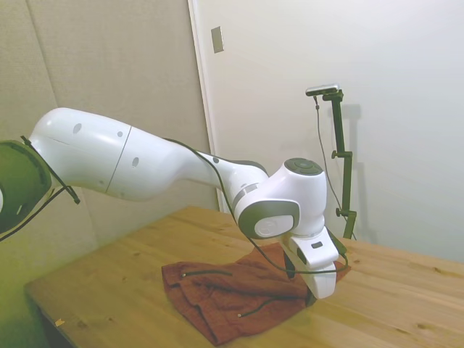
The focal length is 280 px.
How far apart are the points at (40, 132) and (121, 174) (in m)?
0.107
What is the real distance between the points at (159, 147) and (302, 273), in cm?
39.1
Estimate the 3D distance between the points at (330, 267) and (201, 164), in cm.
30.6
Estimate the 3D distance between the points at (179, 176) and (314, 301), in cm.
40.5
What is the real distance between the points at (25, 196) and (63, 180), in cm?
6.0
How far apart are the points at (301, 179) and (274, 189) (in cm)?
4.9
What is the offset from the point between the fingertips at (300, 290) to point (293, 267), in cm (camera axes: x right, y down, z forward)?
-1.4, -5.0, 1.6
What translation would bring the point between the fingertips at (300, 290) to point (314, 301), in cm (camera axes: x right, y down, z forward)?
1.8, 0.4, -5.2
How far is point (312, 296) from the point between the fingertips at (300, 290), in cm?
7.4
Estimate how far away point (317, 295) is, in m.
0.537
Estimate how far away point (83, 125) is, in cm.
36.8
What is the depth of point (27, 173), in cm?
31.9
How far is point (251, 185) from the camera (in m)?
0.512
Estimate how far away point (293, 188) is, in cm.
48.1
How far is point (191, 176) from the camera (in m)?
0.537
